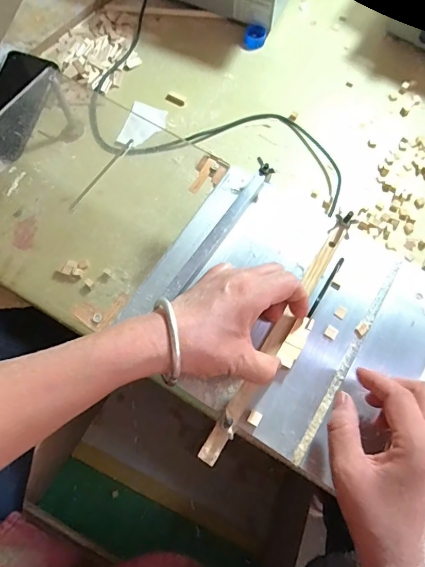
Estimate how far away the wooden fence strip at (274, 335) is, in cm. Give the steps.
Edges: (345, 223), (205, 462)
True size ~ 25.4 cm
Size in the image = sqrt((345 - 205)**2 + (462 - 223)**2) = 277 px
Focal length ~ 400 px
Depth = focal length * true size / size in the image = 400 * 25.4 / 277 = 36.7 cm
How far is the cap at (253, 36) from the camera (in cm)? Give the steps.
Edges: (253, 24), (253, 50)
True size ~ 4.0 cm
Size in the image = 50 - 24 = 26 px
Depth = focal length * true size / size in the image = 400 * 4.0 / 26 = 61.5 cm
